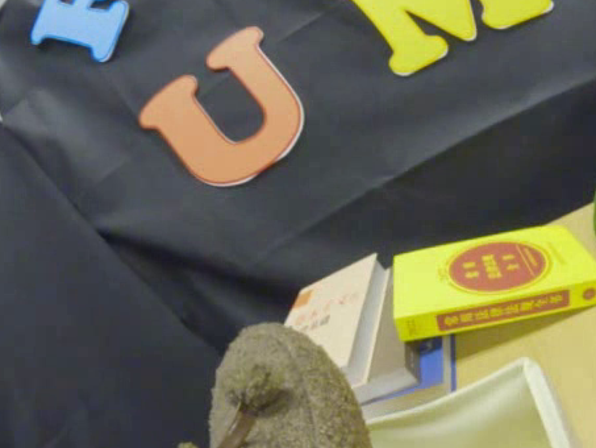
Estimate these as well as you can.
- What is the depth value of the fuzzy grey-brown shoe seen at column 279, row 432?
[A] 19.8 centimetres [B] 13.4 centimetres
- [B]
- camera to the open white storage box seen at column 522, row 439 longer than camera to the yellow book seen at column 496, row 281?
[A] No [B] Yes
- [A]
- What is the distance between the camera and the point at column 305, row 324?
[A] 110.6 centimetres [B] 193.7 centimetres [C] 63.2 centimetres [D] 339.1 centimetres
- [C]
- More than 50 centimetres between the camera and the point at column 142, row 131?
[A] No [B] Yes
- [B]
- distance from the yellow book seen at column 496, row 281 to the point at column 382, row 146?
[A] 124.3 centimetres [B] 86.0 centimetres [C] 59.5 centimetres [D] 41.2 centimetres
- [D]
